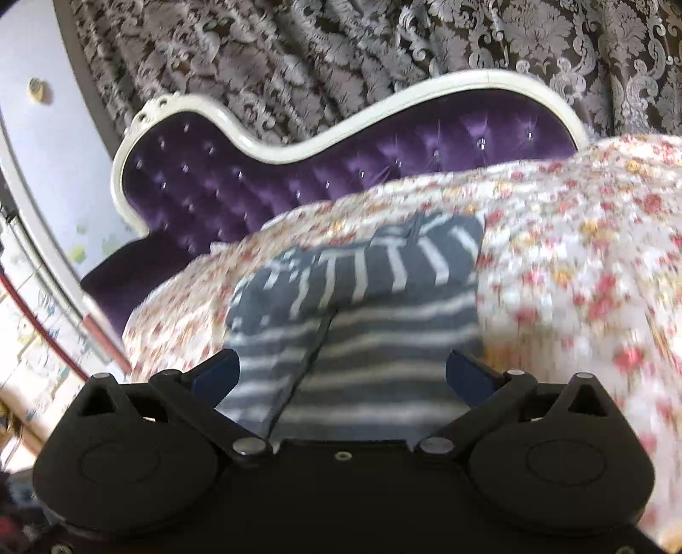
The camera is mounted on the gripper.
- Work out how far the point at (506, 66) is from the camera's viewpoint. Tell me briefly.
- The point at (506, 66) sits 478 mm from the camera.
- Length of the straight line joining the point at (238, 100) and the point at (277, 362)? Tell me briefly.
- The distance of the point at (238, 100) from the point at (277, 362) is about 722 mm.
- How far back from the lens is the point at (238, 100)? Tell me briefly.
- The point at (238, 100) lies at roughly 724 mm from the camera.
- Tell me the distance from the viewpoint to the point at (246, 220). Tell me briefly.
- The point at (246, 220) is at a depth of 887 mm.
